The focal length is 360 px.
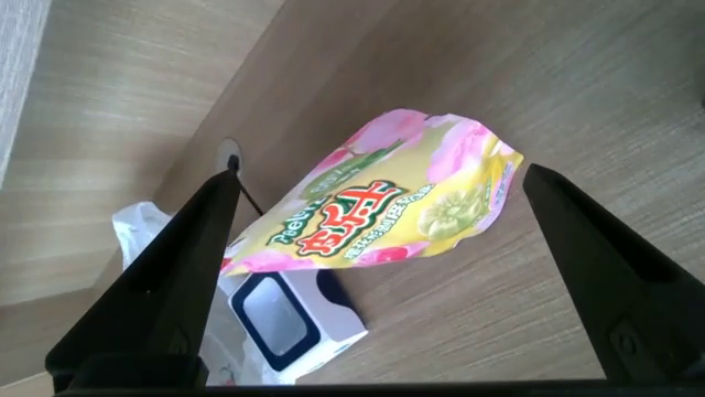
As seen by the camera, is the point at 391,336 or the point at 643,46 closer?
the point at 643,46

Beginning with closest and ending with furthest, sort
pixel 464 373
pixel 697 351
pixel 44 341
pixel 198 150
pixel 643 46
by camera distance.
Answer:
pixel 697 351
pixel 643 46
pixel 464 373
pixel 198 150
pixel 44 341

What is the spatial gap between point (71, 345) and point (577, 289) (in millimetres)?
116

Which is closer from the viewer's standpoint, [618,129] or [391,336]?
[618,129]

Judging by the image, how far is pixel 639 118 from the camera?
0.734 feet

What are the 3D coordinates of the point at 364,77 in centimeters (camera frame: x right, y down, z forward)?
(1.3, -11.1, 33.2)

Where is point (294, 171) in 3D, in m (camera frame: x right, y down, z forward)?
(-0.060, -0.028, 0.387)

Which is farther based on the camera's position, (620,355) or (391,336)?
(391,336)

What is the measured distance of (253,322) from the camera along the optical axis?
1.165 ft

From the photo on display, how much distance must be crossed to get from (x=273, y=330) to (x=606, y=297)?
30.9 cm

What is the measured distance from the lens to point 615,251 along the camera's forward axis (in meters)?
0.08

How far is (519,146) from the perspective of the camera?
0.864ft

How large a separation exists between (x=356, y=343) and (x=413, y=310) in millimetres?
75

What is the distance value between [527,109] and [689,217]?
117mm

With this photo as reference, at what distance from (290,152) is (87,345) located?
334 millimetres

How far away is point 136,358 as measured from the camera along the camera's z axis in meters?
0.06

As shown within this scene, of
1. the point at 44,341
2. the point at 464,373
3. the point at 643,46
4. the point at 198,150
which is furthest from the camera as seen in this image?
the point at 44,341

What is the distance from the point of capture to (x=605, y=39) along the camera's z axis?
9.13 inches

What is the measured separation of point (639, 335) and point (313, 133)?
12.84 inches

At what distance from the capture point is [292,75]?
1.254 feet

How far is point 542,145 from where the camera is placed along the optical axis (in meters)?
0.25

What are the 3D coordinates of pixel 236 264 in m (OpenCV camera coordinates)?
(-0.061, 0.035, 0.192)

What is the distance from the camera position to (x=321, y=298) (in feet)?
1.11
